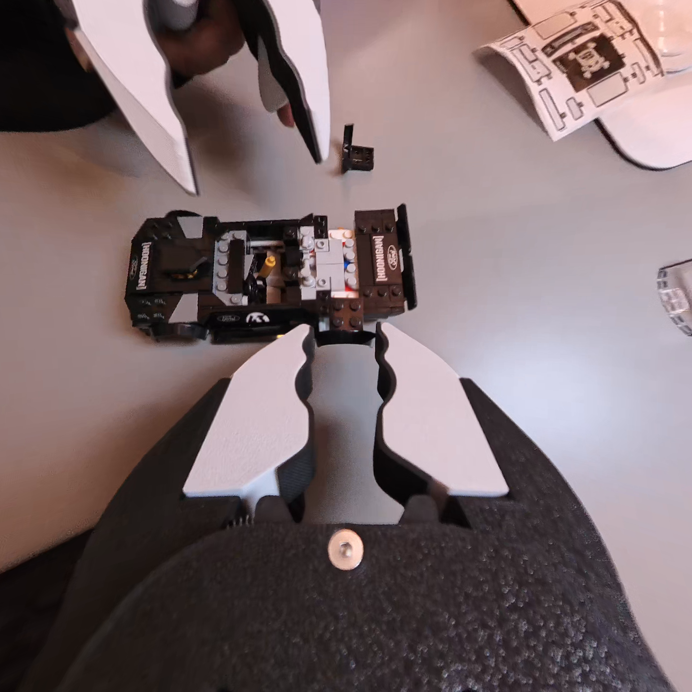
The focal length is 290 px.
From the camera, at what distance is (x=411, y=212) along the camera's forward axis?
20.4cm

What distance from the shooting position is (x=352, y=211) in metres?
0.20

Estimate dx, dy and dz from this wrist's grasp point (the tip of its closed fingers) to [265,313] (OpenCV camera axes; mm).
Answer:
(-44, -9, 13)

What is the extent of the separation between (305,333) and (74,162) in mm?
238

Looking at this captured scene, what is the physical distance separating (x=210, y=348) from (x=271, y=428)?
0.12m

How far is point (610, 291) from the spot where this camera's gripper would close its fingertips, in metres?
0.18

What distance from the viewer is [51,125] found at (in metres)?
0.21

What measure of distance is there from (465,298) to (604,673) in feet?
0.57

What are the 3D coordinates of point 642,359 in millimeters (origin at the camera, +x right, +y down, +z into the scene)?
(186, 9, 183)

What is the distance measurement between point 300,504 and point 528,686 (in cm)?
14.1

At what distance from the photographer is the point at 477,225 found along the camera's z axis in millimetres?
202

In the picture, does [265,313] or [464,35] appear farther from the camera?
[464,35]

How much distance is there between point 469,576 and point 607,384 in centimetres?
19.4

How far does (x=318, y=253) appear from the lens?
0.552ft

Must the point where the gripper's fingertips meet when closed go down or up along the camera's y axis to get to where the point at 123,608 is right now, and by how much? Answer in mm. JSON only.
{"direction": "down", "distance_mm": 47}

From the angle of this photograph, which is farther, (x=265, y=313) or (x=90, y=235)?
(x=90, y=235)

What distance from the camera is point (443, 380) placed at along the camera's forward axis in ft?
0.30

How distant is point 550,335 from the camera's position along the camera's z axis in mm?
185

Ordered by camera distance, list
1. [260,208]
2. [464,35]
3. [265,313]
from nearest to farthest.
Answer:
[265,313], [260,208], [464,35]

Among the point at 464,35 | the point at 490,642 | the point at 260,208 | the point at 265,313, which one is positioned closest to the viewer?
the point at 490,642

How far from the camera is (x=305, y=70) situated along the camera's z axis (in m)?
0.13

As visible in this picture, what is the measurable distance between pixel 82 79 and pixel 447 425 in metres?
0.33

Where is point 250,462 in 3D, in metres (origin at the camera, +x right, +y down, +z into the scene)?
(-0.022, 0.027, 0.068)

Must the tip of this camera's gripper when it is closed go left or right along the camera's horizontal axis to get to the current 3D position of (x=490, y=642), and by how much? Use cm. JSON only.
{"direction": "right", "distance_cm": 2.0}

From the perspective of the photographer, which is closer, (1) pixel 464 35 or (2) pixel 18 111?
(2) pixel 18 111

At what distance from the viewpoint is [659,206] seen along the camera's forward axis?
0.21 m

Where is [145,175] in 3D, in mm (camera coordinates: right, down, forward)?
(-144, -122, 208)
